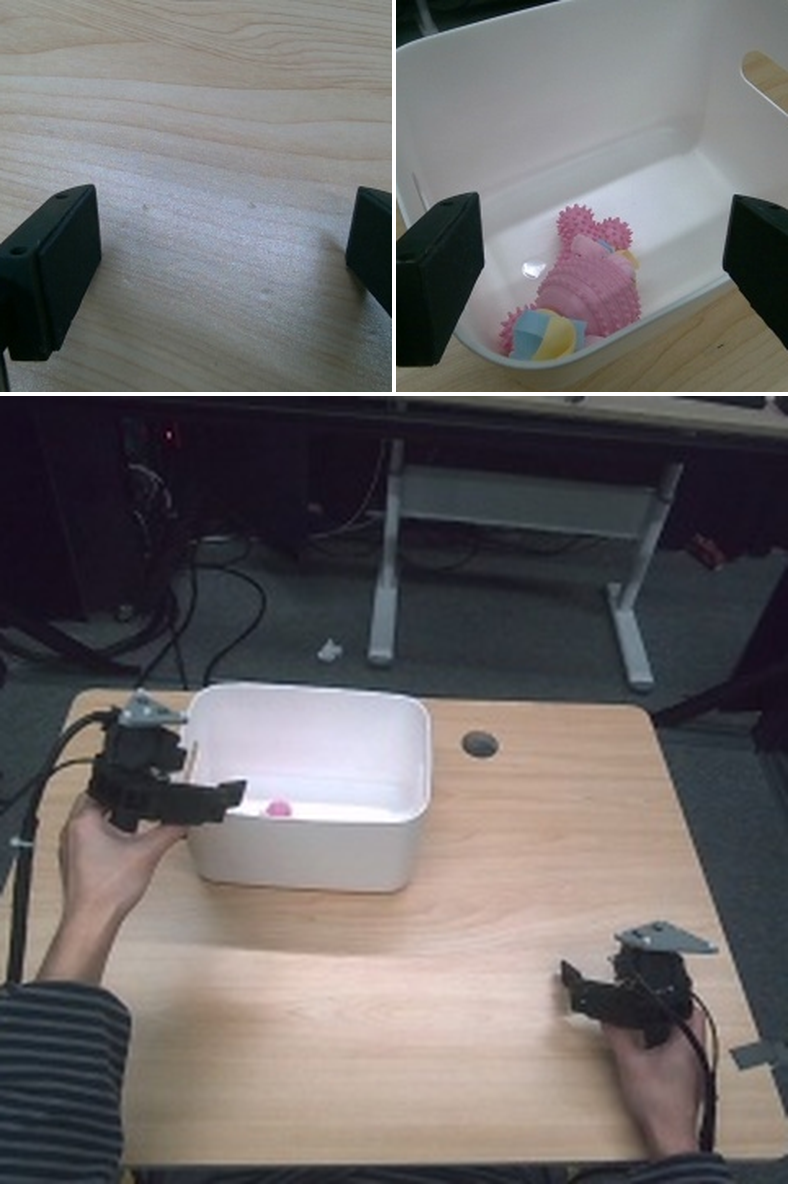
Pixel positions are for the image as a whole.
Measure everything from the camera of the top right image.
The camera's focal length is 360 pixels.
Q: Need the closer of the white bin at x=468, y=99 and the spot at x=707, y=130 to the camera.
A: Closer: the white bin at x=468, y=99
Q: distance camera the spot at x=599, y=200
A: Roughly 30.7 cm from the viewpoint.
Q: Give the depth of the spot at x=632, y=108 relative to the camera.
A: Somewhere near 32.0 cm.
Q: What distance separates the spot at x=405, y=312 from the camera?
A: 6.6 cm.
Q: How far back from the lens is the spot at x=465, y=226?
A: Close to 8.4 cm.
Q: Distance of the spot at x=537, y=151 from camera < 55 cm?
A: Yes
